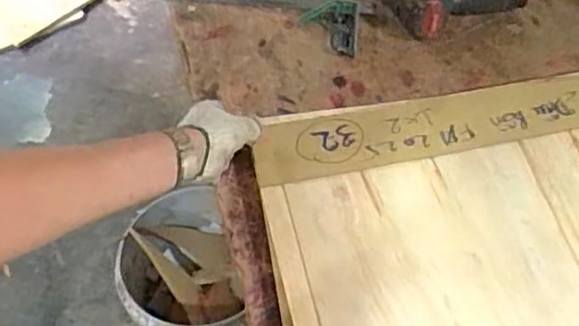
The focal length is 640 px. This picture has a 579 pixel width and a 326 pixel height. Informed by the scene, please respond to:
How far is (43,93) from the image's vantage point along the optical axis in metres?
1.70

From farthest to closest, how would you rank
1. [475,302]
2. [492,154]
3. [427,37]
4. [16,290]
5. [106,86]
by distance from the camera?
[106,86] > [16,290] > [427,37] > [492,154] > [475,302]

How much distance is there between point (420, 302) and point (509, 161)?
204 millimetres

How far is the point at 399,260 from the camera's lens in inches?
26.06

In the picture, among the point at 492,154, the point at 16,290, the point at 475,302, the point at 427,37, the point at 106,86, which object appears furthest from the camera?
the point at 106,86

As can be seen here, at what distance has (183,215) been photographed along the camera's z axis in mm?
1280

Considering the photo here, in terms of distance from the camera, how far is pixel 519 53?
83.8 cm

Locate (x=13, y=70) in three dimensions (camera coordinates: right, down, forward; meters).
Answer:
(-0.714, -0.240, 1.761)

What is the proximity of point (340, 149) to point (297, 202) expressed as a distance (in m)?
0.09

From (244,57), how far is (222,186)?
7.91 inches

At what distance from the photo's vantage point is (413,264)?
2.161 feet

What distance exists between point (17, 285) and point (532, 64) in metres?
1.17

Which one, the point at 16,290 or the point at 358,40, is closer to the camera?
the point at 358,40

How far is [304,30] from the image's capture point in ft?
2.84

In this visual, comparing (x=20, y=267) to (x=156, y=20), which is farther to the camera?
(x=156, y=20)

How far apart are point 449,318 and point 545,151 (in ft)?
0.78

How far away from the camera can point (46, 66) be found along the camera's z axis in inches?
69.30

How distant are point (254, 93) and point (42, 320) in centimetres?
87.3

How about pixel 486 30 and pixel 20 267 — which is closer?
pixel 486 30

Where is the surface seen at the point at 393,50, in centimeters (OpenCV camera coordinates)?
(13.7, -14.7, 83.5)

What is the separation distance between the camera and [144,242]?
48.10 inches

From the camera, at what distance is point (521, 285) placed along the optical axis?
64.2 cm

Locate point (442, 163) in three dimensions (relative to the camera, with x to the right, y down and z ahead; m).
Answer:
(0.176, 0.001, 0.725)
